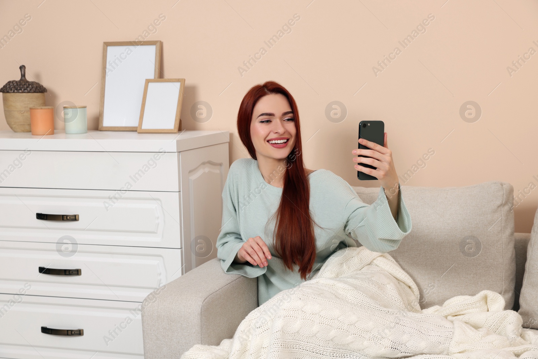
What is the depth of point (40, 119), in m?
1.81
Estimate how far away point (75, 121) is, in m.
1.84
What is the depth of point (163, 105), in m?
1.90
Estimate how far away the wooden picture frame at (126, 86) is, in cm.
202.5
